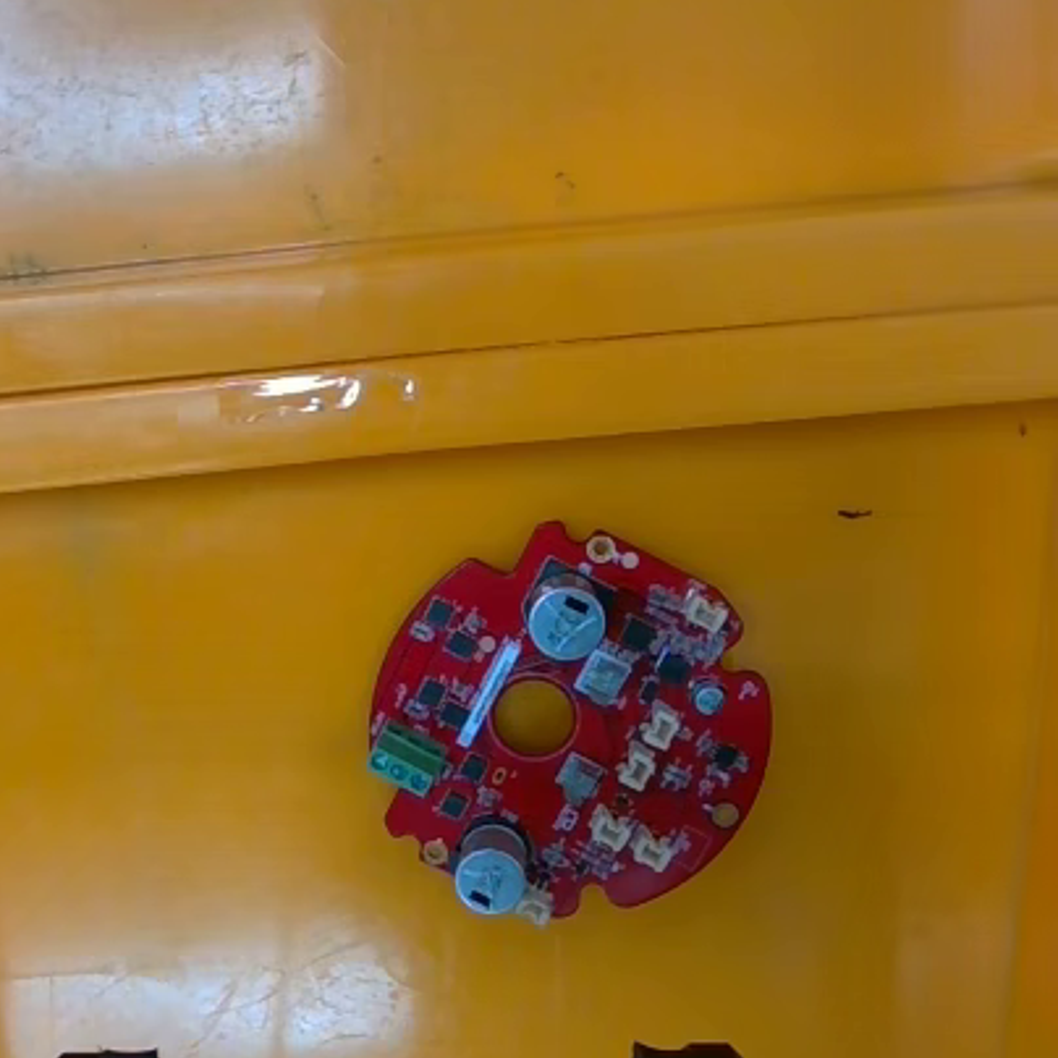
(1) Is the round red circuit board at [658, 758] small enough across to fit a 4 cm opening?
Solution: No
